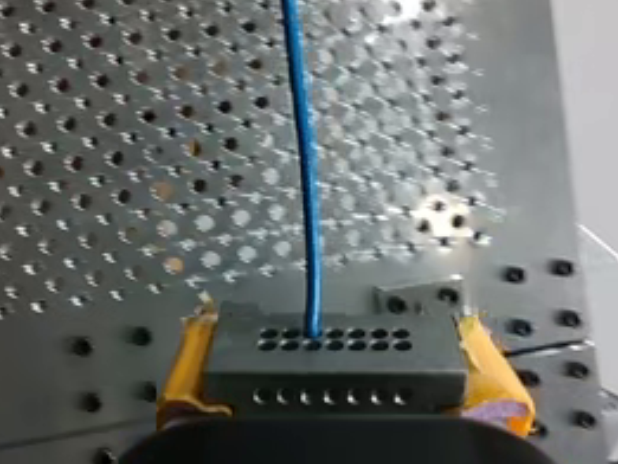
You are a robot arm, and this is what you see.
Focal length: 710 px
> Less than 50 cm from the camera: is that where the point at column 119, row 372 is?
Yes
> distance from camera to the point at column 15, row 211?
36.9 cm
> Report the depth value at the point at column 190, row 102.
37.8 cm
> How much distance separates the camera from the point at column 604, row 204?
43.6 cm
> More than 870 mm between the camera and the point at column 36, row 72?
No
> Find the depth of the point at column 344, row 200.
39.3 cm
